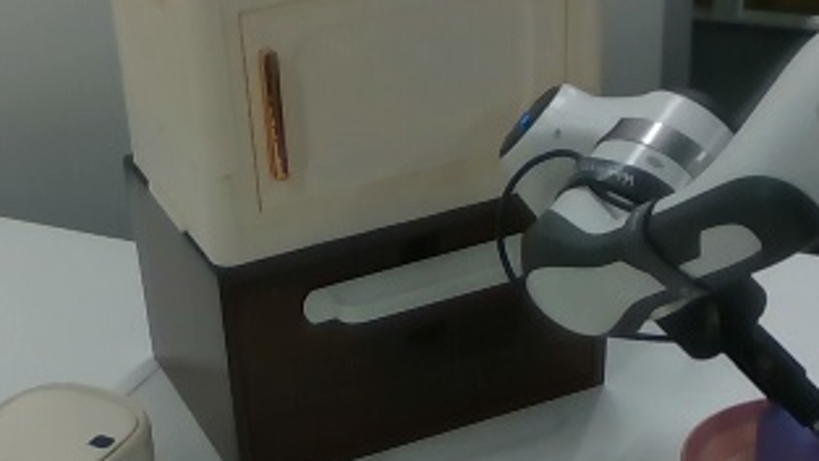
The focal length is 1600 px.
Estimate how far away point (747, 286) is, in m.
1.190
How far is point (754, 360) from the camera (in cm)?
119.3
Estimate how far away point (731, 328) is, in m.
1.185
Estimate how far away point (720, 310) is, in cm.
118.0
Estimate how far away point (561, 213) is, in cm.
105.5
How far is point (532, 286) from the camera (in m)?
1.068
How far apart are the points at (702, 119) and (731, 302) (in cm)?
17.4
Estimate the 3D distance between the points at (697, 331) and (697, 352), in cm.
2.3
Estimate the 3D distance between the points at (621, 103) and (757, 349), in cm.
22.6
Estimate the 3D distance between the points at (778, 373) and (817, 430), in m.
0.073
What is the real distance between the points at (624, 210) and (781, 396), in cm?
22.9
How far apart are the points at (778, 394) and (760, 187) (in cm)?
32.0
